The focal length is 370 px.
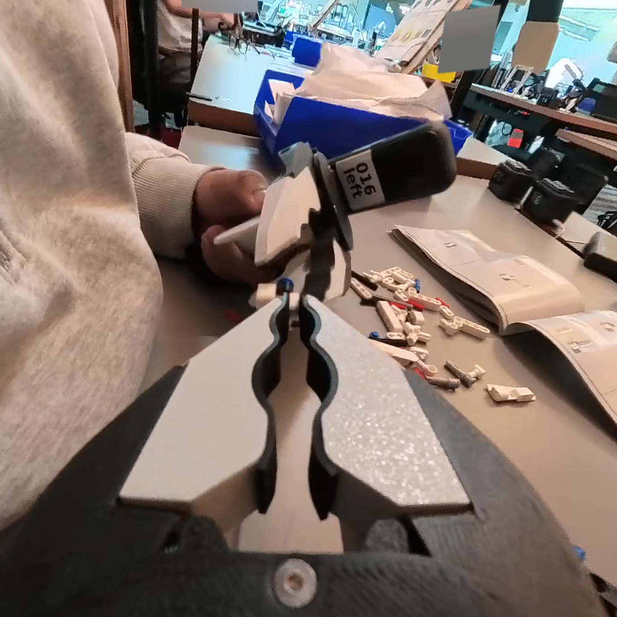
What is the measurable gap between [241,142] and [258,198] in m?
0.44

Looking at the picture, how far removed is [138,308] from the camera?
199 mm

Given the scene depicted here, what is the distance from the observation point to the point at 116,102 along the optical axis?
212 mm

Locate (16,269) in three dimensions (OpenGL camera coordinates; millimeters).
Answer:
(-124, 16, -152)

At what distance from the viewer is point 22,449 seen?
137mm

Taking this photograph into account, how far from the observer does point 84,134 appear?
202 millimetres

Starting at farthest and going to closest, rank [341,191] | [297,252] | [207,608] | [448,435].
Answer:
1. [341,191]
2. [297,252]
3. [448,435]
4. [207,608]

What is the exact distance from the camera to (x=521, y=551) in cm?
5.6

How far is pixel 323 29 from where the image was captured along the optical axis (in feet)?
13.02

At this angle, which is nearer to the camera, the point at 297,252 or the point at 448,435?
the point at 448,435

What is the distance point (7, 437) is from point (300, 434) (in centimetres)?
13.5

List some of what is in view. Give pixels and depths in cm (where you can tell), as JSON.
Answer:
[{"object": "blue pin", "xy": [286, 285], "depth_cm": 16.1}, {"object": "open instruction booklet", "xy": [545, 305], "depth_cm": 36.4}, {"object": "grey table", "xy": [521, 460]}, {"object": "blue bin", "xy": [332, 125], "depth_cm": 50.8}]

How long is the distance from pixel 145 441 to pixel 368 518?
4.6cm

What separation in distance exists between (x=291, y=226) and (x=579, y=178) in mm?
690

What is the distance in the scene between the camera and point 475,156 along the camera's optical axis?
83.9 cm

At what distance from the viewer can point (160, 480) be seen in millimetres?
64

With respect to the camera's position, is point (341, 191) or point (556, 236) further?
point (556, 236)

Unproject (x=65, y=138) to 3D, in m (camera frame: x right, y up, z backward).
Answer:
(-0.123, 0.086, -0.186)
